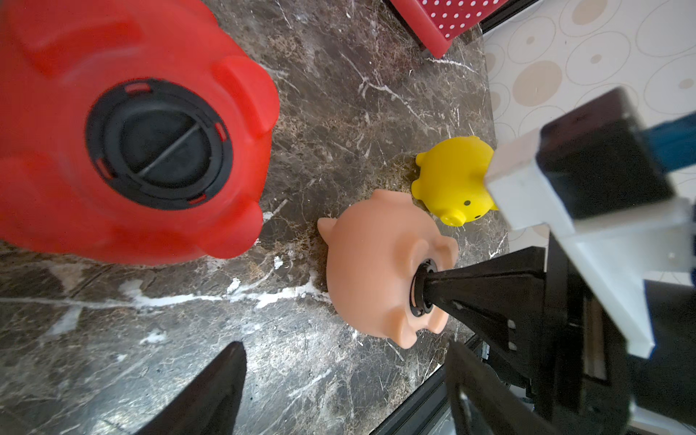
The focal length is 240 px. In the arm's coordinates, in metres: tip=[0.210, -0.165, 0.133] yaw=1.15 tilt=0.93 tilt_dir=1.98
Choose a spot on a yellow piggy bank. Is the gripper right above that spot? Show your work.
Yellow piggy bank: pixel (448, 186)
Spot straight below the gripper: (236, 309)
Gap right in the picture ≈ 0.235 m
Gap up in the picture ≈ 0.122 m
Picture right, in the arm's axes = (cos(yaw), sin(yaw)) = (cos(1.15), sin(1.15)) = (0.408, 0.913)
Picture up, in the arm's axes = (-sin(yaw), cos(yaw)) = (-0.913, 0.408)
Move = gap right * picture right + gap up * picture up = 0.235 * (0.408, 0.913) + 0.122 * (-0.913, 0.408) = (-0.016, 0.264) m
Goal = tip + move = (0.210, -0.165) + (-0.016, 0.264) = (0.194, 0.099) m
Length of the move = sqrt((-0.016)^2 + 0.264^2) = 0.264 m
Lined up (within 0.02 m)? 0.264 >= 0.02, so no
